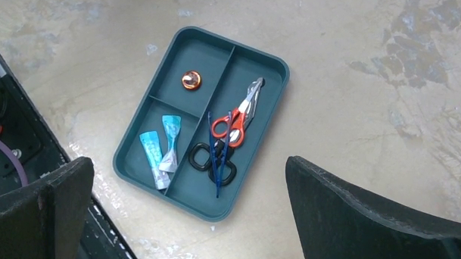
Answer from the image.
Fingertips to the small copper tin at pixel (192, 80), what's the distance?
The fingertips are 29.5 centimeters from the small copper tin at pixel (192, 80).

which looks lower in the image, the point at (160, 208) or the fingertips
The point at (160, 208) is lower in the image.

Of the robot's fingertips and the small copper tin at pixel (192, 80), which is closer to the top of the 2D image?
The small copper tin at pixel (192, 80) is nearer the top of the 2D image than the robot's fingertips.

